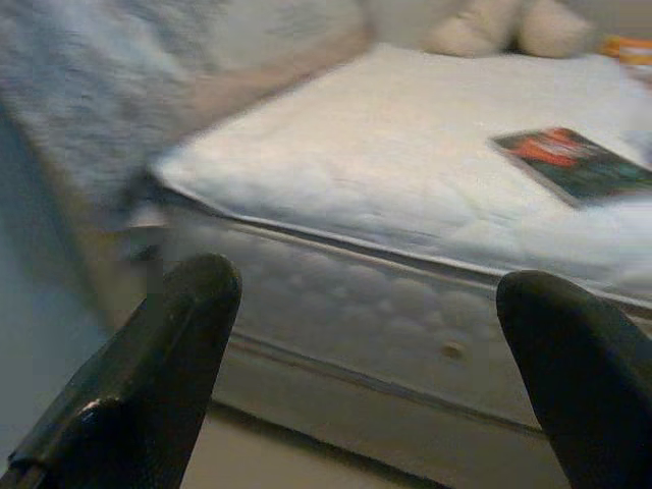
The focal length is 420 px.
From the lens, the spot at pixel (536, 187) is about 0.541 meters away.
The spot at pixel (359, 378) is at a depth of 0.687 meters.
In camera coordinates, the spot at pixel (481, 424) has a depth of 0.633 meters.
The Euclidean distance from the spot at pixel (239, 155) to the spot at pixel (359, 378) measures 0.409 meters.
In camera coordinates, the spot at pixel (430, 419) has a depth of 0.671 meters.
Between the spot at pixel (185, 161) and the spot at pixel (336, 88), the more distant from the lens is the spot at pixel (336, 88).
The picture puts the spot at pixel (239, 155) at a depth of 0.656 meters.
